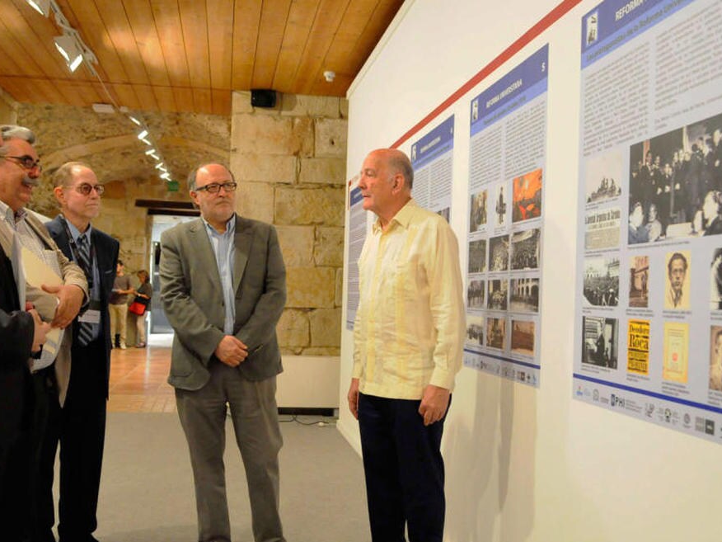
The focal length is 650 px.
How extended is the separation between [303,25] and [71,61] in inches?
73.7

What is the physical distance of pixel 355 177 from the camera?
5.50 meters

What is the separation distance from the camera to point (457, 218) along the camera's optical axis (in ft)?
10.1

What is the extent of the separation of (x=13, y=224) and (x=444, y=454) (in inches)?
81.9

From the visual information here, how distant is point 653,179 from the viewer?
1676 millimetres

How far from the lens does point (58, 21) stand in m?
4.74

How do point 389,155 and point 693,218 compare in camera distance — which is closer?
point 693,218

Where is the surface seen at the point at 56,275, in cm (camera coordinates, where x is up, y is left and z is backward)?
(-1, 105, -219)

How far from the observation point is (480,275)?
9.10 feet

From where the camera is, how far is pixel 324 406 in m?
6.61

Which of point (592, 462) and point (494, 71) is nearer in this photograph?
point (592, 462)

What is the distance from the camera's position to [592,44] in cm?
199

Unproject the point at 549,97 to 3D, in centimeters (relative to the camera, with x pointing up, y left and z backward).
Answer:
(59, -64, -225)

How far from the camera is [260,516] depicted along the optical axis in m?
2.80

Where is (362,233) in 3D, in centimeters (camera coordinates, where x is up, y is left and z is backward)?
(29, -1, -496)

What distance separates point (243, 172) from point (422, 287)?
456 cm

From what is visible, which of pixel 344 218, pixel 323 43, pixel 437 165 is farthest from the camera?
pixel 344 218

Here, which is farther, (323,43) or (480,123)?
(323,43)

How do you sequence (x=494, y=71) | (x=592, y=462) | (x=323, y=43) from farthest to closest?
(x=323, y=43), (x=494, y=71), (x=592, y=462)

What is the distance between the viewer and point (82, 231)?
2.82 metres

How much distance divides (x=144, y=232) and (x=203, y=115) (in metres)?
6.91

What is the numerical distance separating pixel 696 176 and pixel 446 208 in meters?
1.74

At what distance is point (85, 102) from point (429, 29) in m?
5.24
